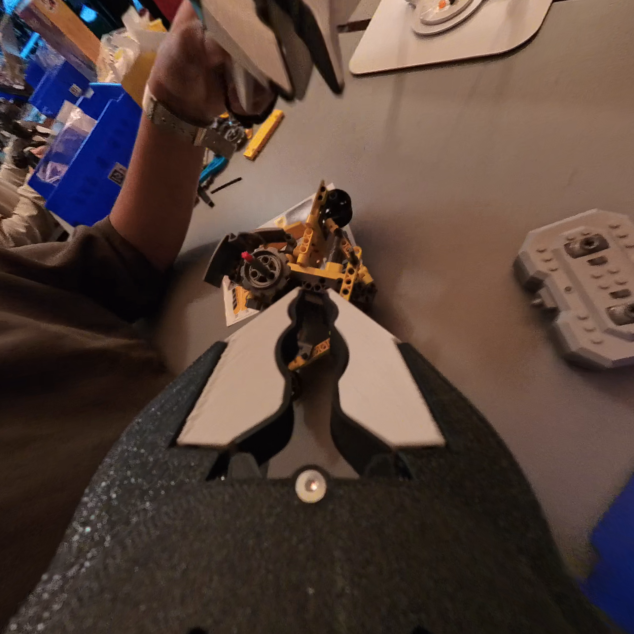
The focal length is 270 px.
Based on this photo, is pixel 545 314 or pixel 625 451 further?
pixel 545 314

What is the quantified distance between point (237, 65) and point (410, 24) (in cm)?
35.3

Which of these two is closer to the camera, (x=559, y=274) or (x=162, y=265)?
(x=559, y=274)

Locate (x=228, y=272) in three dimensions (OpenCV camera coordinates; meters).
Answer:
(-0.075, -0.037, 0.224)

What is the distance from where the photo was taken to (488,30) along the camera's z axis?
29.8cm

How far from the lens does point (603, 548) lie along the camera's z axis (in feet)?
0.464

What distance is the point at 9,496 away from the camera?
0.185 metres

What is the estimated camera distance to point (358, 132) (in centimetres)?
34.6

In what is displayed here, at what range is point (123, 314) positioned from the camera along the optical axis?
365mm

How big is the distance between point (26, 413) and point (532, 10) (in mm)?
624

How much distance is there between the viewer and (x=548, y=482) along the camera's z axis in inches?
6.96

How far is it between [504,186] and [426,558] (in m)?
0.301

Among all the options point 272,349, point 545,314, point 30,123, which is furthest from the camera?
point 30,123

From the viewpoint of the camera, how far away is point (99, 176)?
553mm

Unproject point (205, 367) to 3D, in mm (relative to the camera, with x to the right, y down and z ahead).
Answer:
(-36, 16, 85)

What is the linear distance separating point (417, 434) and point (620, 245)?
0.210 m

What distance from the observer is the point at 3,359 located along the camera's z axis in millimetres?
226

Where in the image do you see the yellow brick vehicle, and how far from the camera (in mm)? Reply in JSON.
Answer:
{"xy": [301, 261], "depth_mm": 220}
